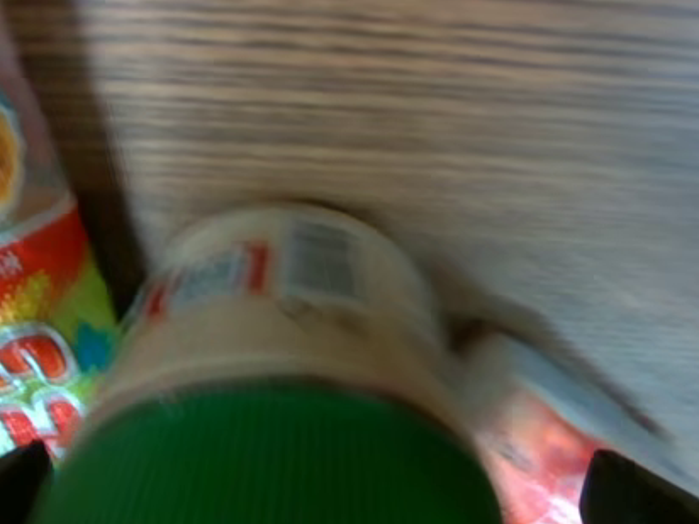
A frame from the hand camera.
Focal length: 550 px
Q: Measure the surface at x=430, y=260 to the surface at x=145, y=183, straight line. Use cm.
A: The distance is about 6.6 centimeters.
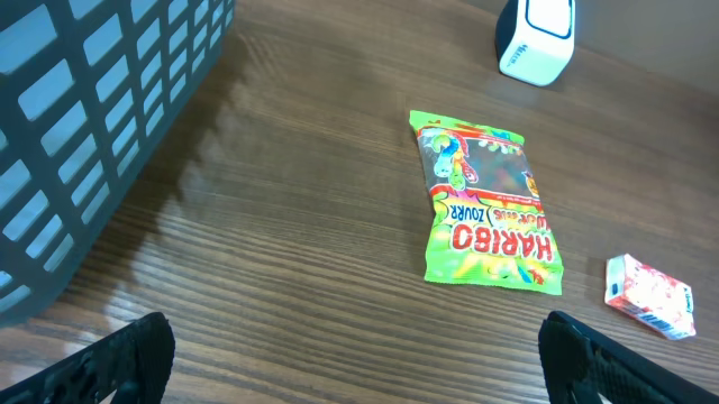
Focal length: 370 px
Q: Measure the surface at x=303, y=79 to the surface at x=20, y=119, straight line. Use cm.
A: The distance is about 29.2 centimeters.
